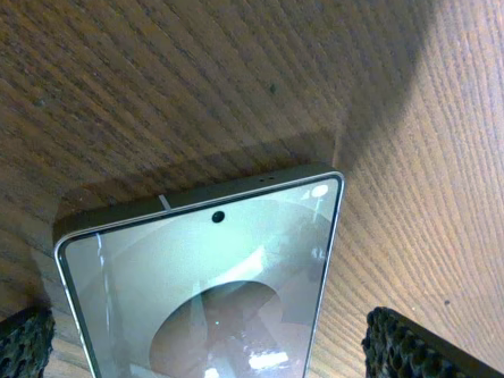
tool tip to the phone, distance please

~0.6 inches

